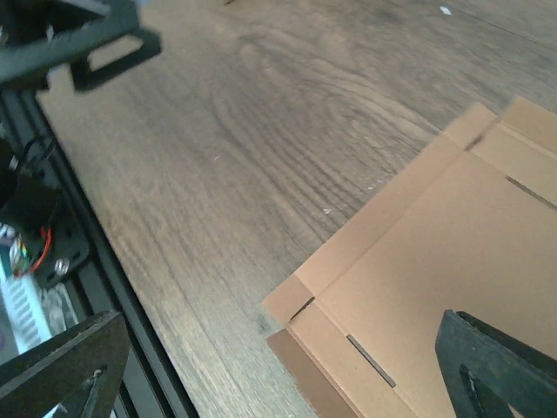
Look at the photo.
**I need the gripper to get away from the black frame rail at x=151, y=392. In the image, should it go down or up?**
up

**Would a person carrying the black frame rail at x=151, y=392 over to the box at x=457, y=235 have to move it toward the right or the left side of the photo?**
right

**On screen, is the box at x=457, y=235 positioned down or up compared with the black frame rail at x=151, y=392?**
up

